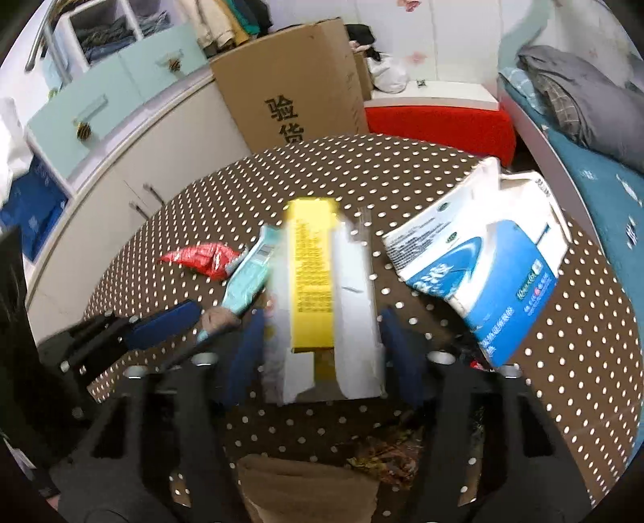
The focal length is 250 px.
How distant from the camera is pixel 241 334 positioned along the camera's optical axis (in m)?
0.093

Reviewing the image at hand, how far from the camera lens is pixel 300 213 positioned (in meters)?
0.117

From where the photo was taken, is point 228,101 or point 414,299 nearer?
point 414,299

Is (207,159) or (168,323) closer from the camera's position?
(168,323)

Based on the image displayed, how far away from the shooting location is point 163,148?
0.600 m

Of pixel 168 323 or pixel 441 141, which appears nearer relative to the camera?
pixel 168 323

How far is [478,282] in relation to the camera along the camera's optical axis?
9.5 centimetres

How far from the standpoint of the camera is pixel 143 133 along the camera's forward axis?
523 mm

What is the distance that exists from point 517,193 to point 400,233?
0.261 feet

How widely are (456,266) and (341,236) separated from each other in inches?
2.29

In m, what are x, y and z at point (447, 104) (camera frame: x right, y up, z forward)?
(0.591, 0.686, 0.933)

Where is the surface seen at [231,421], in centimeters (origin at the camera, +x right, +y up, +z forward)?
(-5.3, -10.0, 10.9)

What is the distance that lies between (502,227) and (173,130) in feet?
2.800

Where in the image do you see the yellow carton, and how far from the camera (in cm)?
(318, 290), 9.6 cm

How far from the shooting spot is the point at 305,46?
0.567m

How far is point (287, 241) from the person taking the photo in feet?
0.362

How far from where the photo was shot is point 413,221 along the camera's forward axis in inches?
4.81

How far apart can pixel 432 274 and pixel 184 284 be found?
0.606 ft
